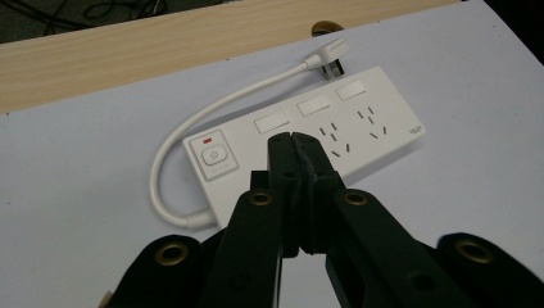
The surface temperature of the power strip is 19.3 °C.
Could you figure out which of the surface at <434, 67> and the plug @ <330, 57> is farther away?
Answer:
surface at <434, 67>
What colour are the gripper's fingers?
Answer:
Black
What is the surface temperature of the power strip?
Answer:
The surface temperature of the power strip is 19.3 °C.
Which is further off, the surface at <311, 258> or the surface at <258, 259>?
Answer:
surface at <311, 258>
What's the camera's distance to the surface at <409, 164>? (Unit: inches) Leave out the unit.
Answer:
10.9
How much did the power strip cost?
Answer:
The photo doesn't show what the power strip cost, so I can't tell.
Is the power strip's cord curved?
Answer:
Yes, it is.
